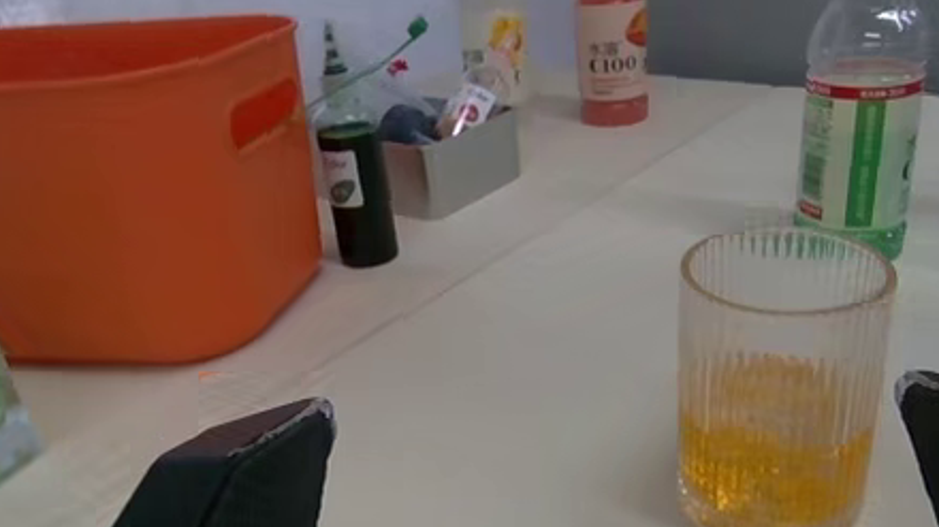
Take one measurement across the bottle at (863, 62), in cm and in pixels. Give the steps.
Real size ~ 5.8 cm
Opposite edges: (809, 58), (924, 68)
Size in pixels = sqrt((924 - 809)**2 + (68 - 58)**2) = 115 px
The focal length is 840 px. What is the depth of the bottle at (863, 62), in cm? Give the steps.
Depth = focal length * real size / size in pixels = 840 * 5.8 / 115 = 42.4 cm
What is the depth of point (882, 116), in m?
0.434
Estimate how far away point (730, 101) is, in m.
0.796
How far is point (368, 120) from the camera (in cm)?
49.7
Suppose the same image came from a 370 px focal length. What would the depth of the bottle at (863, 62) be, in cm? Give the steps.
Depth = focal length * real size / size in pixels = 370 * 5.8 / 115 = 18.7 cm
